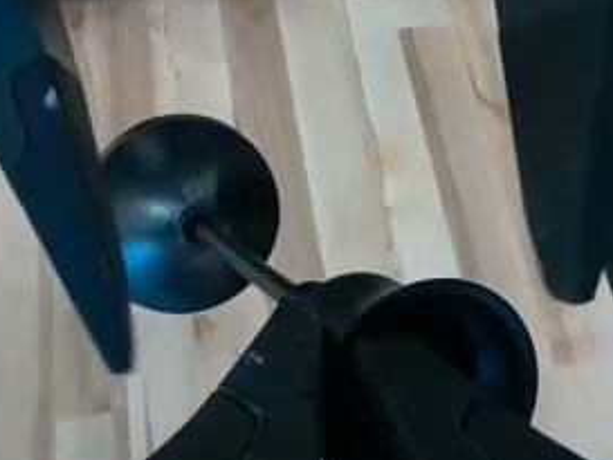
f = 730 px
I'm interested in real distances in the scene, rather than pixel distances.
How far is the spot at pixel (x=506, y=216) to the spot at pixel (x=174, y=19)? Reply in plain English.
They're about 29.6 cm apart.

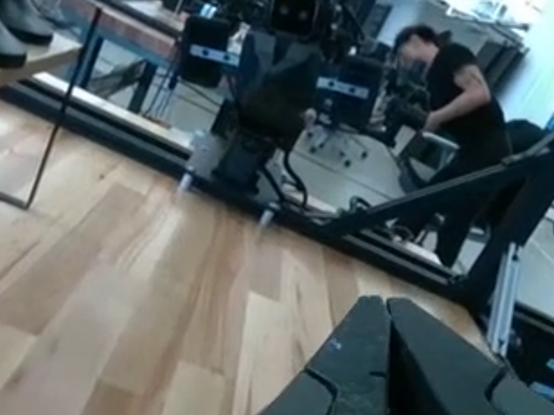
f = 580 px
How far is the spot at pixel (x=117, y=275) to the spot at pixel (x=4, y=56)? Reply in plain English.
They're about 20.5 cm apart.

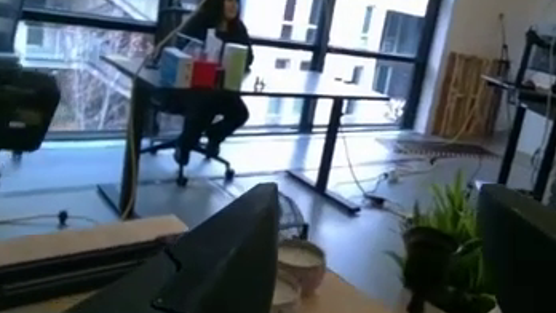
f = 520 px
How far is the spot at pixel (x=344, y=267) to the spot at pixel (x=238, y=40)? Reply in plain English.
They're about 153.2 cm apart.

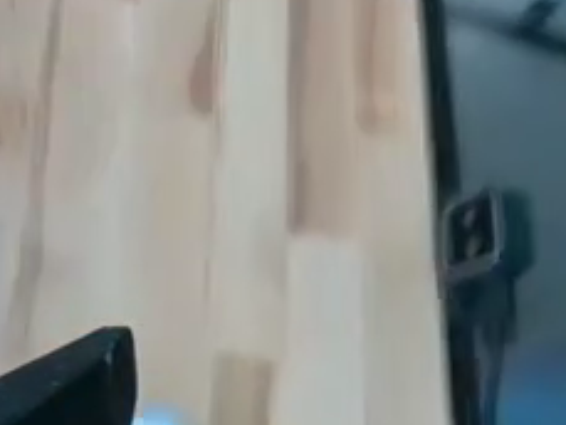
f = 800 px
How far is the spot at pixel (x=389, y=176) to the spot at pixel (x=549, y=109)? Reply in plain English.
They're about 162.3 cm apart.

